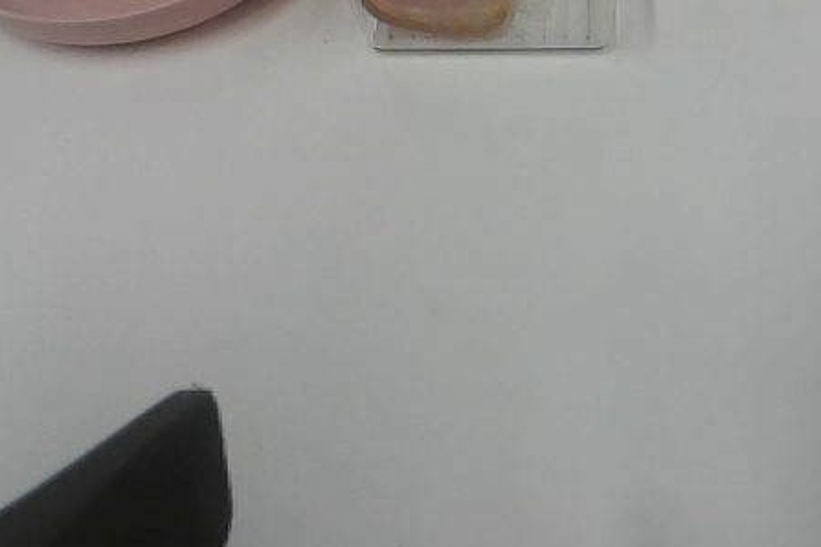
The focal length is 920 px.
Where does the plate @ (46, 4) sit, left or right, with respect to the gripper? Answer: left
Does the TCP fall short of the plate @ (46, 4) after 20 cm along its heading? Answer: yep
